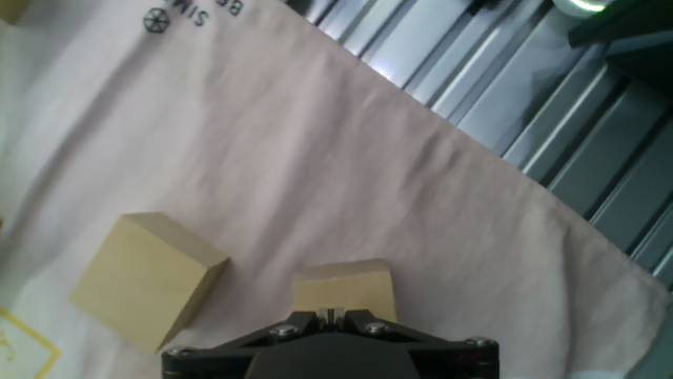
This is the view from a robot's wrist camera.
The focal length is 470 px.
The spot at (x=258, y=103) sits 0.340m from the camera.
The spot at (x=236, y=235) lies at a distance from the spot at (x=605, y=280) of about 0.264m.
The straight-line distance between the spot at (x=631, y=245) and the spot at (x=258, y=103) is 0.288m.
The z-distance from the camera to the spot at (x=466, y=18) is 0.347m.
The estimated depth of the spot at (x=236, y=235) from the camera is 0.337m.
